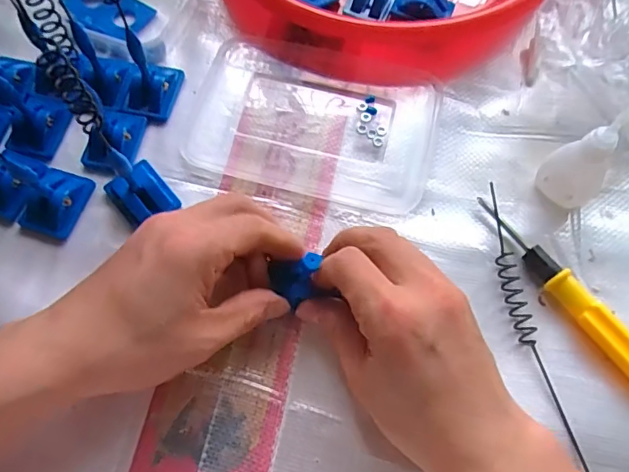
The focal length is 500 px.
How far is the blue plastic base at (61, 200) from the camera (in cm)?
32.1
